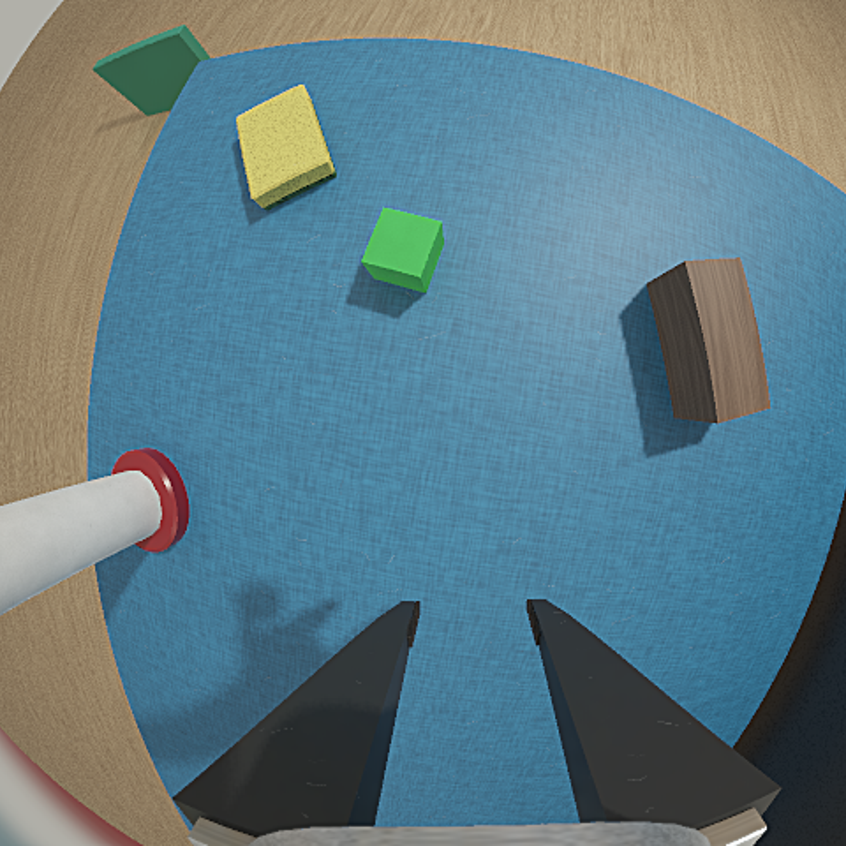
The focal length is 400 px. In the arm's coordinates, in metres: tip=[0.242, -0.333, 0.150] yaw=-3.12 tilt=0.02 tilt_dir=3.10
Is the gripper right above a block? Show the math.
Block: pixel (709, 341)
Going straight down, the gripper lands at: (468, 499)
Error right in the picture ≈ 0.149 m
Error up in the picture ≈ 0.106 m
Picture right, in the arm's axes = (cos(yaw), sin(yaw)) = (cos(-3.12), sin(-3.12)) = (-1.000, -0.022)
Picture up, in the arm's axes = (-sin(yaw), cos(yaw)) = (0.022, -1.000)
Move = error right * picture right + error up * picture up = 0.149 * (-1.000, -0.022) + 0.106 * (0.022, -1.000) = (-0.147, -0.109) m
Target = tip + move = (0.242, -0.333) + (-0.147, -0.109) = (0.095, -0.442) m
Distance to move = sqrt((-0.147)^2 + (-0.109)^2) = 0.183 m
Lined up (within 0.02 m)? 0.183 >= 0.02, so no
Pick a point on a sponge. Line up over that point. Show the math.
Sponge: pixel (284, 148)
Going straight down, the gripper lands at: (468, 499)
Error right in the picture ≈ -0.134 m
Error up in the picture ≈ 0.263 m
Picture right, in the arm's axes = (cos(yaw), sin(yaw)) = (cos(-3.12), sin(-3.12)) = (-1.000, -0.022)
Picture up, in the arm's axes = (-sin(yaw), cos(yaw)) = (0.022, -1.000)
Move = error right * picture right + error up * picture up = -0.134 * (-1.000, -0.022) + 0.263 * (0.022, -1.000) = (0.140, -0.260) m
Target = tip + move = (0.242, -0.333) + (0.140, -0.260) = (0.382, -0.593) m
Distance to move = sqrt(0.140^2 + (-0.260)^2) = 0.295 m
Already lined up (within 0.02 m)? 0.295 >= 0.02, so no
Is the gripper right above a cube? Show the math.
Cube: pixel (404, 249)
Going straight down, the gripper lands at: (468, 499)
Error right in the picture ≈ -0.036 m
Error up in the picture ≈ 0.163 m
Picture right, in the arm's axes = (cos(yaw), sin(yaw)) = (cos(-3.12), sin(-3.12)) = (-1.000, -0.022)
Picture up, in the arm's axes = (-sin(yaw), cos(yaw)) = (0.022, -1.000)
Move = error right * picture right + error up * picture up = -0.036 * (-1.000, -0.022) + 0.163 * (0.022, -1.000) = (0.040, -0.162) m
Target = tip + move = (0.242, -0.333) + (0.040, -0.162) = (0.282, -0.495) m
Distance to move = sqrt(0.040^2 + (-0.162)^2) = 0.167 m
Lined up (within 0.02 m)? 0.167 >= 0.02, so no
